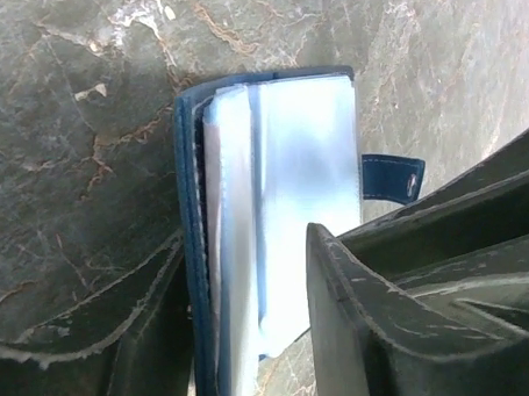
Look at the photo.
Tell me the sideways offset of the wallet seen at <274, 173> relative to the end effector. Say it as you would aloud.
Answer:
Right eight millimetres.
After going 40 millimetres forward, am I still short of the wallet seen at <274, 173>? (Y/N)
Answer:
N.
